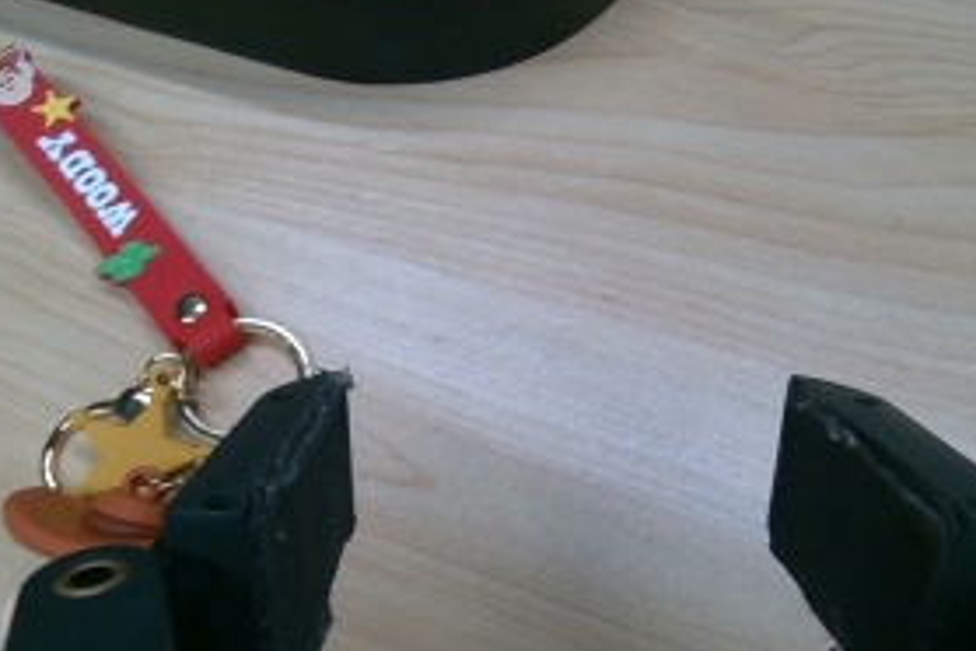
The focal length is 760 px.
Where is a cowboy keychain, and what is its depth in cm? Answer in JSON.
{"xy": [152, 435], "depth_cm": 15.8}
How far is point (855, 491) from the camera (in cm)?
8.4
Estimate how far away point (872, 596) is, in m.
0.080
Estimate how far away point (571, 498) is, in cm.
15.8
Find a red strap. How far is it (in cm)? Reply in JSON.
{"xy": [152, 264], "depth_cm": 17.6}
